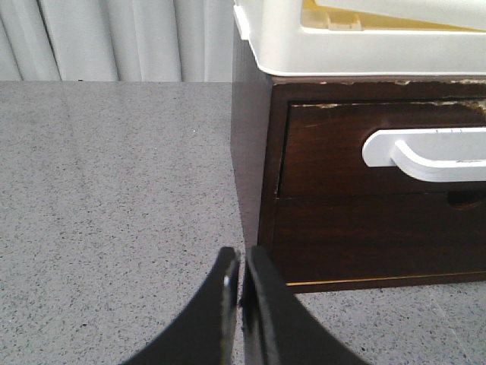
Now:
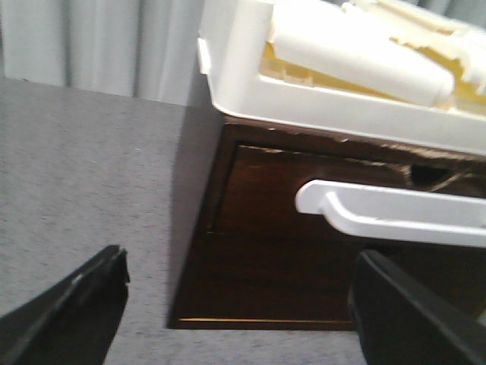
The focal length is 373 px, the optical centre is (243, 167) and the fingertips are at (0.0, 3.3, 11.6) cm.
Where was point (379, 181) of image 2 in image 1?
[454, 121]
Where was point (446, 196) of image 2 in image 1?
out of view
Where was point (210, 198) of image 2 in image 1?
[271, 165]
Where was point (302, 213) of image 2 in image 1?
[372, 167]
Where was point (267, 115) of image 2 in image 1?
[317, 69]
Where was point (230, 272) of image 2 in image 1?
[305, 236]
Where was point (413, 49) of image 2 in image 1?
out of view
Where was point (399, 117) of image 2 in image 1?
[468, 48]
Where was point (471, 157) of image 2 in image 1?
out of view
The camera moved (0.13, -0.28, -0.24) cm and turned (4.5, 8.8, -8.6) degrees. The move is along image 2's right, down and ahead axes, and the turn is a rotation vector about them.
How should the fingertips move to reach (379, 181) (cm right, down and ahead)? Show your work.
Same point in image 1: (454, 121)
Lens distortion: small
With the camera's turn undone = (454, 121) rotated by (-4.5, -8.8, 8.6) degrees = (385, 178)
Disparity in x = 385 - 379 = 6 px, too small to triangulate
Depth by eye ~ 28.8 cm
Right of the camera = (x - centre x) * depth / focal length = (379 - 243) * 28.8 / 373 = 10.5 cm
Down from the camera = (y - centre y) * depth / focal length = (181 - 167) * 28.8 / 373 = 1.1 cm
Offset = (right, down, depth) - fingertips = (10.5, 1.1, 28.8) - (0.0, 3.3, 11.6) = (10.5, -2.2, 17.2) cm
If I closed now, would that point be between the fingertips? no
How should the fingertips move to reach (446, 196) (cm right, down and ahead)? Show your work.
Same point in image 1: out of view, so can't triangulate
Depth by eye ~ 30.4 cm
Right of the camera ~ 16.4 cm
Down from the camera ~ 2.3 cm
Offset = (right, down, depth) - fingertips = (16.4, 2.3, 30.4) - (0.0, 3.3, 11.6) = (16.4, -1.0, 18.8) cm
If I closed now, would that point be between the fingertips? no
